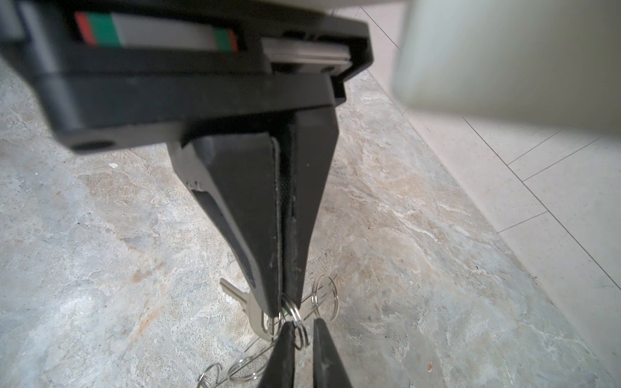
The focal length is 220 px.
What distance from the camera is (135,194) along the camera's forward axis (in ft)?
0.838

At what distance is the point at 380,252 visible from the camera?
32.0 cm

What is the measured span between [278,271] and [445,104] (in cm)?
57.1

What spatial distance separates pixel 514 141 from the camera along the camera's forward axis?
40.3cm

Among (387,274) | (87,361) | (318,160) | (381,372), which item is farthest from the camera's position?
(387,274)

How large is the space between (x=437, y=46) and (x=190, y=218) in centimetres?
58.9

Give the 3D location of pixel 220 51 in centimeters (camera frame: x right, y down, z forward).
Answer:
(-1.9, -3.4, 5.1)

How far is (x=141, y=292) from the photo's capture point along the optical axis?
0.701 feet

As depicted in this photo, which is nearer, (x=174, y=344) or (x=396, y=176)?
(x=174, y=344)

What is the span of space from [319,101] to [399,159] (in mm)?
428

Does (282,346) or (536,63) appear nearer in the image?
(282,346)

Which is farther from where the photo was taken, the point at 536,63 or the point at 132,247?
the point at 536,63

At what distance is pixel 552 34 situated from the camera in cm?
34.3

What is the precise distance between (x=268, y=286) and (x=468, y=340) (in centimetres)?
35.2

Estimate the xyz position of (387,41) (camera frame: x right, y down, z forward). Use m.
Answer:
(0.228, -0.405, 0.563)

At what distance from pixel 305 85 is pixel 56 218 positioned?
297 millimetres

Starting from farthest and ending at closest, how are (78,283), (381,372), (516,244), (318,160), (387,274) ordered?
1. (516,244)
2. (387,274)
3. (381,372)
4. (78,283)
5. (318,160)

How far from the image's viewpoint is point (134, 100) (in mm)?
43

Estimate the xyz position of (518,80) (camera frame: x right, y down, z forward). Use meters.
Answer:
(0.384, -0.211, 0.382)

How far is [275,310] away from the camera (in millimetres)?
92

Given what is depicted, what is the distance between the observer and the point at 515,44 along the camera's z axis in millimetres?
378

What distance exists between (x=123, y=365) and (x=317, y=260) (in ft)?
0.689

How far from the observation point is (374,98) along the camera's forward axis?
0.532m
